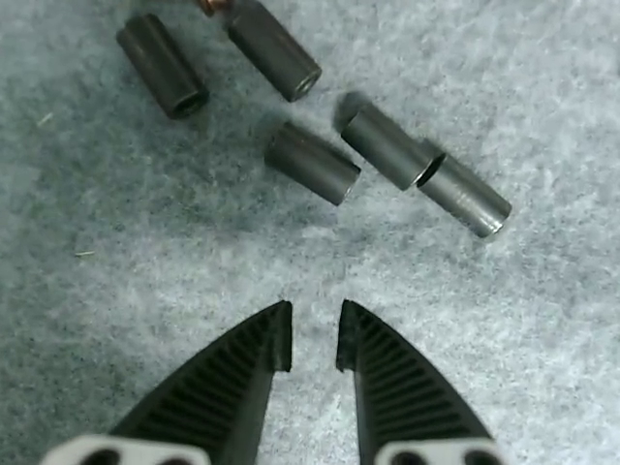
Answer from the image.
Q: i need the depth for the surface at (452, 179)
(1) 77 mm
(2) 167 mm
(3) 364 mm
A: (2) 167 mm
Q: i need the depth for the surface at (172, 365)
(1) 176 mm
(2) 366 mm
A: (1) 176 mm
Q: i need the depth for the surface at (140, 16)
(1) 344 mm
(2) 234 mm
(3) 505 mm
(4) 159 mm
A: (4) 159 mm
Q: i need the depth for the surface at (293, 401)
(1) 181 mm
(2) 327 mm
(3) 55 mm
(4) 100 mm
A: (1) 181 mm
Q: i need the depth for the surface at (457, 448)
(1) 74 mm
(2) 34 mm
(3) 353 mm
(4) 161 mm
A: (1) 74 mm
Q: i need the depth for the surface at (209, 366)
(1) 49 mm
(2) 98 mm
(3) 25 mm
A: (2) 98 mm
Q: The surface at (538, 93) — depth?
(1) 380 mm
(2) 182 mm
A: (2) 182 mm
